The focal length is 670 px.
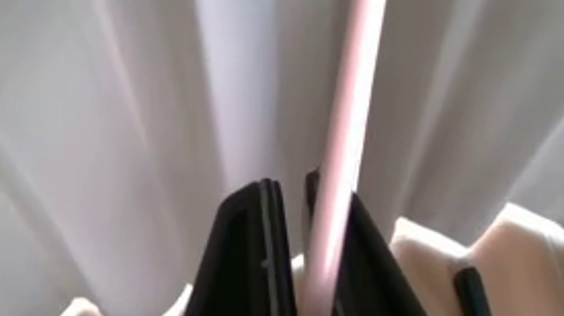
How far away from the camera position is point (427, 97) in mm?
781

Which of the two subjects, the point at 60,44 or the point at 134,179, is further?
the point at 134,179

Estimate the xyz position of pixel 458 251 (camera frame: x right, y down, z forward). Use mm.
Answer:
(320, 171, 1238)

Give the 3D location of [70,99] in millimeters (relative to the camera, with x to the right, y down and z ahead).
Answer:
(-200, -55, 640)

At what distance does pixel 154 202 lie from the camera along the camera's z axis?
851 mm

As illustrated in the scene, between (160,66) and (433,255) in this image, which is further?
(433,255)

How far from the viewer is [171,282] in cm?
108.3

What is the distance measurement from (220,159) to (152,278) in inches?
18.91

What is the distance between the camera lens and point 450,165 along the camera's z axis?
990 millimetres

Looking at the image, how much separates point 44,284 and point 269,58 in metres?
0.615

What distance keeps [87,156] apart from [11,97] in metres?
0.127

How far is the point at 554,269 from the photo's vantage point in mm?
1252

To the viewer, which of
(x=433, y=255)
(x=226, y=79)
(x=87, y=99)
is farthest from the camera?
(x=433, y=255)

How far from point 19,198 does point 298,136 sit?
33.7cm

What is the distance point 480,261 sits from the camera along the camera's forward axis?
1252 millimetres

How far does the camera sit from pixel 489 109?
85.6 cm

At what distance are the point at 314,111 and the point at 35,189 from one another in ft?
1.074

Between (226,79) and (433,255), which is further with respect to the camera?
(433,255)

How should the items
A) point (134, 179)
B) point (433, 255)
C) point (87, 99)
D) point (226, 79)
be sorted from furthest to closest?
point (433, 255)
point (134, 179)
point (87, 99)
point (226, 79)

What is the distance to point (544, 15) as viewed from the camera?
707 mm

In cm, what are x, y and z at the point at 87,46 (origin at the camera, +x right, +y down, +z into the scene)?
(-16.8, -9.6, 58.9)

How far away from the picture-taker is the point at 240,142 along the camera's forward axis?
64.9 centimetres

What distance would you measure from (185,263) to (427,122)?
0.440m
